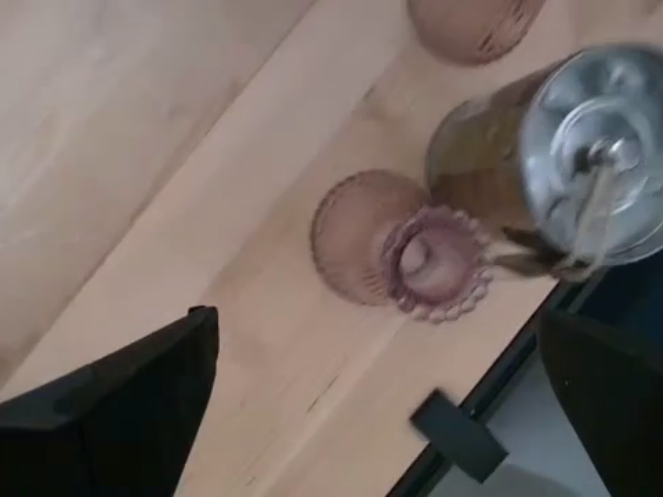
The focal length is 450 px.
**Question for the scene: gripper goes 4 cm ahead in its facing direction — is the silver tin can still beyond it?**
Yes

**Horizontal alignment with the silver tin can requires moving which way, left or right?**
Right

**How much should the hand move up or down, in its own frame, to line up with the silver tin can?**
3.4 cm up

